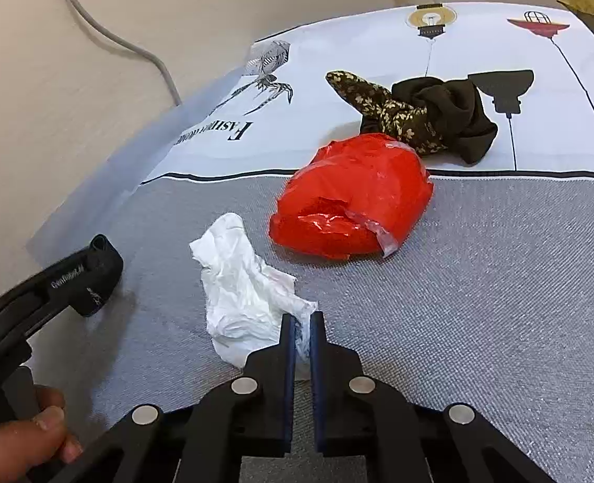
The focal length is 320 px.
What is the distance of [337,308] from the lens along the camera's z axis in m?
0.139

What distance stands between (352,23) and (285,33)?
0.385 ft

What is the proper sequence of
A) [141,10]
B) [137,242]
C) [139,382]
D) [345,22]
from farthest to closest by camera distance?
[345,22] > [141,10] > [137,242] > [139,382]

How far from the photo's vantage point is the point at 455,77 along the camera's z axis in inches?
8.34

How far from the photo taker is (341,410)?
0.072m

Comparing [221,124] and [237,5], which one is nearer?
[221,124]

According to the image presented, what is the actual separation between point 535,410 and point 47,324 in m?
0.380

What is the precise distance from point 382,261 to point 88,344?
0.717ft

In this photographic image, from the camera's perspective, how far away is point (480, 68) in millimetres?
206

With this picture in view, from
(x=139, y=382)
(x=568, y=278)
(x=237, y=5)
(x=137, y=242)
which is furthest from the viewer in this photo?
(x=237, y=5)

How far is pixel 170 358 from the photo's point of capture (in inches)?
6.28

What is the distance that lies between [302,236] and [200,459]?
4.26 inches

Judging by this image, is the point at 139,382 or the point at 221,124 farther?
the point at 221,124

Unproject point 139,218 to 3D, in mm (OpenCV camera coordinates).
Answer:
(-148, -22, 276)

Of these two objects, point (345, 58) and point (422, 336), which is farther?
point (345, 58)

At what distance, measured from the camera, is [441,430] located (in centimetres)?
6.3

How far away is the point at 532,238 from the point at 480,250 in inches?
1.03

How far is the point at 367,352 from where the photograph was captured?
120 millimetres

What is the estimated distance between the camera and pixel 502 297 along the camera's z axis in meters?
0.107

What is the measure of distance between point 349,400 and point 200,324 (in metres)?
0.113

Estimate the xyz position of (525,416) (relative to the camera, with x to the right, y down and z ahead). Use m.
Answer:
(0.077, 0.059, 0.076)

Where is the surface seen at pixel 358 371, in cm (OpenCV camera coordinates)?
(1.8, 3.8, 8.7)

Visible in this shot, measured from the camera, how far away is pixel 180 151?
32.9 centimetres
